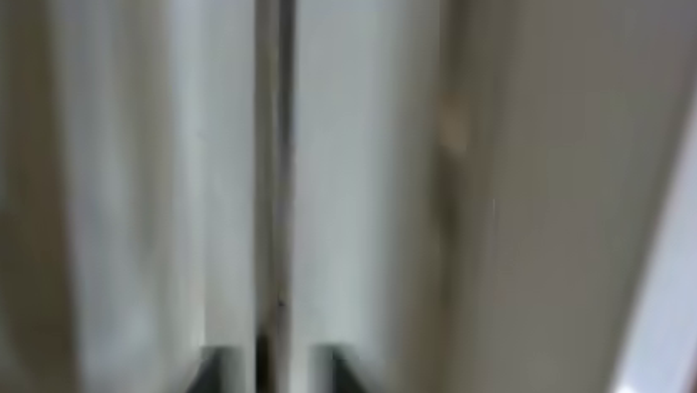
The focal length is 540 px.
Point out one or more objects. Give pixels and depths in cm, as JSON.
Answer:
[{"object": "thin utensil", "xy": [278, 129], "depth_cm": 13.0}, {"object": "container", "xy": [547, 129], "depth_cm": 14.3}]

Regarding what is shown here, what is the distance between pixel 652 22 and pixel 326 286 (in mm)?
102

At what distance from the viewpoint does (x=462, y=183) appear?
145 millimetres

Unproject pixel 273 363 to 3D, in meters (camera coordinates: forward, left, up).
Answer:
(0.152, 0.021, -0.047)

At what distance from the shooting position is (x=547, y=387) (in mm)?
170

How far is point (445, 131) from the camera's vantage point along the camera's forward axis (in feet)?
0.457

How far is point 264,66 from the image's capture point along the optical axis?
125 millimetres

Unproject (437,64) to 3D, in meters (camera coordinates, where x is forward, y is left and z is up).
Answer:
(0.133, -0.021, 0.032)

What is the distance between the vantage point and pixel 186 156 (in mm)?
128

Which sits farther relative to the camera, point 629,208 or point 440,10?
point 629,208

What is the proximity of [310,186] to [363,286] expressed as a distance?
0.033 m

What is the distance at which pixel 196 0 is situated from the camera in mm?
116

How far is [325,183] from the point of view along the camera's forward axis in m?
0.138

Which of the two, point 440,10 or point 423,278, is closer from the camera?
point 440,10

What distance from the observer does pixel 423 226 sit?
0.147 m

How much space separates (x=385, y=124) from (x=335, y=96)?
0.015 meters

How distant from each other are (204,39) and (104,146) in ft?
0.114

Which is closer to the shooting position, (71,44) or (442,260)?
(71,44)
